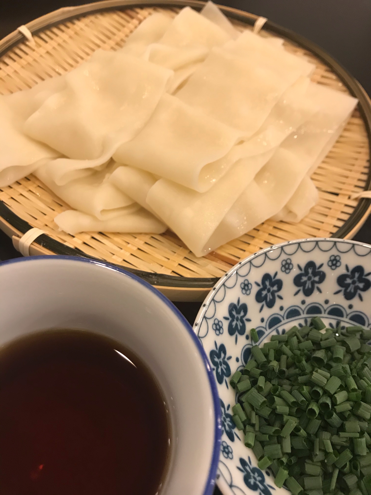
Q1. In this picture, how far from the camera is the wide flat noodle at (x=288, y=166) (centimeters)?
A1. 27.1 cm.

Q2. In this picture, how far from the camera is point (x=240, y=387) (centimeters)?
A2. 19.7 cm.

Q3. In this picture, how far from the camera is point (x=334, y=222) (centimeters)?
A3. 26.8 cm.

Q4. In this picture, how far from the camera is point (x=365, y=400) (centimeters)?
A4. 19.3 cm.

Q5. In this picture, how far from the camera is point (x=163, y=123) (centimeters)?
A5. 26.3 cm.

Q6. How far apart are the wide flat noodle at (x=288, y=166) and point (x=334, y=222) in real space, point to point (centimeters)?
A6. 3.6 cm.

